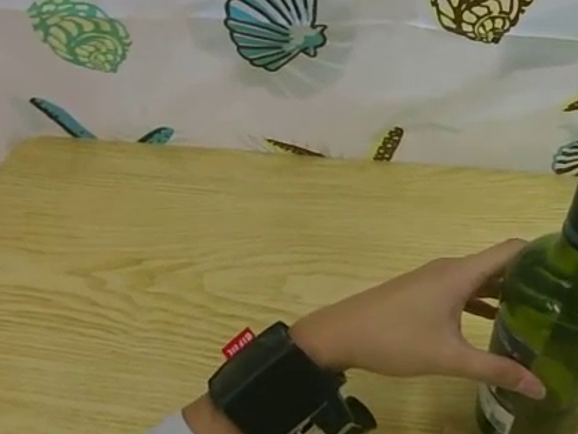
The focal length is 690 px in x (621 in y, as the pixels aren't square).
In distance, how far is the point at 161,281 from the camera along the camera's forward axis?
24.67 inches

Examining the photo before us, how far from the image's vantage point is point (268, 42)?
0.588 m

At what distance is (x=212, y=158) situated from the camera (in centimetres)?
72.7

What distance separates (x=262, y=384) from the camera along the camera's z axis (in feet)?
1.213

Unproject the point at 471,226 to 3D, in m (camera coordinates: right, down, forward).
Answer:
(0.169, 0.011, 0.627)

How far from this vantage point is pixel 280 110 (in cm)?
66.0

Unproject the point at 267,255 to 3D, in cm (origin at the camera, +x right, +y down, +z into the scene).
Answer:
(-1.7, 3.7, 63.2)

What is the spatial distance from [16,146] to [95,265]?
7.93 inches

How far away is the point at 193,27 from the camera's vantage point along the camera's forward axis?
596 mm

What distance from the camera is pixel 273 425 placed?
0.376m

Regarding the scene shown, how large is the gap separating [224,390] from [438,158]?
376mm

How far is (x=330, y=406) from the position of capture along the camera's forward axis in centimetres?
39.2

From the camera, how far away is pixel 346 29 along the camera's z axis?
1.845 ft

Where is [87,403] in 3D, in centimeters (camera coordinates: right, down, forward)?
(-14.1, 14.8, 55.8)
